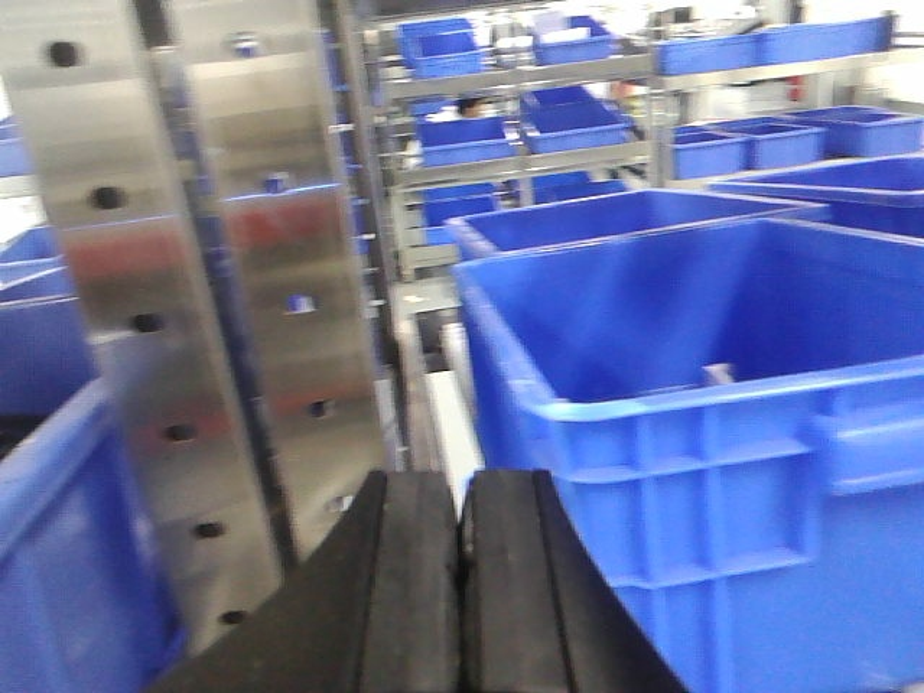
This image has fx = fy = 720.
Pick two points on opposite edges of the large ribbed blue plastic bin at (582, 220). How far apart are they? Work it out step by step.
True size ≈ 37.9 cm
Endpoints: (453, 235), (775, 200)
Size in the image = √((775 - 453)² + (235 - 200)²) = 324 px
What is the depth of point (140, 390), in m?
0.286
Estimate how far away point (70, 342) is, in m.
0.657
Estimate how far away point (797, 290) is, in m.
0.645
